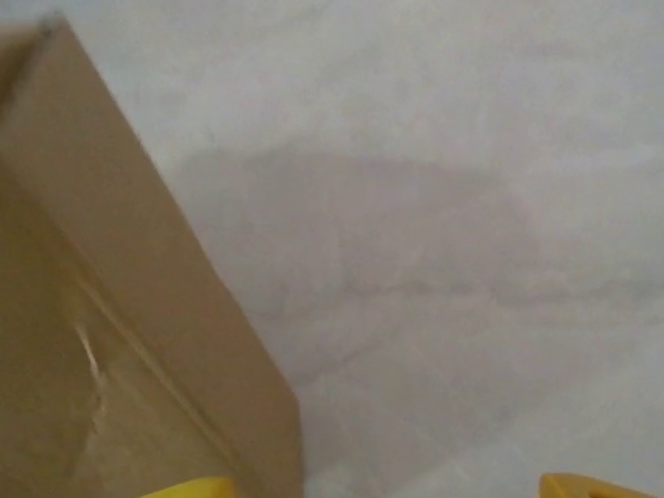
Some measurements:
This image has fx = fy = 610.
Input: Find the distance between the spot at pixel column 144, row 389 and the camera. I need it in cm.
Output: 13.1 cm
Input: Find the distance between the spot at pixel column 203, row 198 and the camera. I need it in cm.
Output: 32.9 cm
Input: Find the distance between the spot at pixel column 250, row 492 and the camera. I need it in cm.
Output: 16.4 cm
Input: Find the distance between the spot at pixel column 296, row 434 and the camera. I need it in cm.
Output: 21.3 cm
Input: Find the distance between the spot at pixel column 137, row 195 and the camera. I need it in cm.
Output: 13.9 cm
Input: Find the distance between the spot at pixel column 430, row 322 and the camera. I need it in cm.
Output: 22.9 cm
